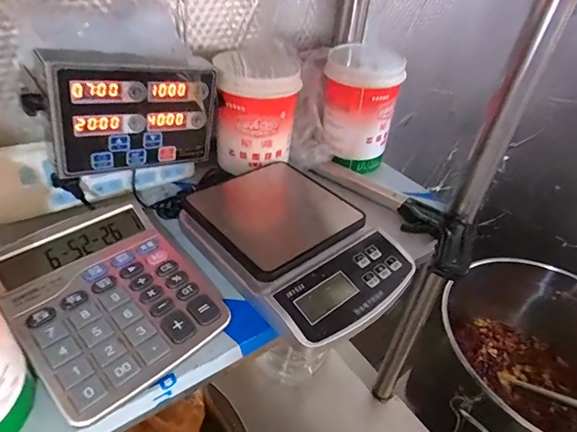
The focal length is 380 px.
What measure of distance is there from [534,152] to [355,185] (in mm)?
684

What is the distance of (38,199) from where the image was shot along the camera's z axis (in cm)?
40.5

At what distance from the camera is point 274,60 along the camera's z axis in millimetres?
524

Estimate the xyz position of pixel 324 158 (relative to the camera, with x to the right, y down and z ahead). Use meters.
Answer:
(0.051, -0.082, 0.540)

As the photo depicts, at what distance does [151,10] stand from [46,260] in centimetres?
26.3

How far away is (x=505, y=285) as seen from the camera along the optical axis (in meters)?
1.018

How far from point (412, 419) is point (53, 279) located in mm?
693

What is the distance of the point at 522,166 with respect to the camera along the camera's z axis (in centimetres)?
105.9

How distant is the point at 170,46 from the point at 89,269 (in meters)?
0.231

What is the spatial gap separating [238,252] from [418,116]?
82.4 centimetres

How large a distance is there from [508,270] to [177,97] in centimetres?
92.7

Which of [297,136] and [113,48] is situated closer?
[113,48]

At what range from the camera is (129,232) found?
1.259ft

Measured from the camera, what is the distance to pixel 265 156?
48.0 cm

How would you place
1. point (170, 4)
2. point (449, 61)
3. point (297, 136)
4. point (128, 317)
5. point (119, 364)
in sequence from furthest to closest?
point (449, 61), point (297, 136), point (170, 4), point (128, 317), point (119, 364)

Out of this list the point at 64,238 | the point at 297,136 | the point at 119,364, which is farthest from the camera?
the point at 297,136

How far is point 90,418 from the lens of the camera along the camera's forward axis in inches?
10.50

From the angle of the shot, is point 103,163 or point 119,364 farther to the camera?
point 103,163

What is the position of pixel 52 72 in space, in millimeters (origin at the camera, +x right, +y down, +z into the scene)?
(-194, -119, 315)

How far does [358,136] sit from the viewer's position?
1.771ft

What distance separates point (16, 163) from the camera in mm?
380

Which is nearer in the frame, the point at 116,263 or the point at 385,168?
the point at 116,263

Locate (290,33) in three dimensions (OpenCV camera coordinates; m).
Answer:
(0.003, -0.256, 0.534)
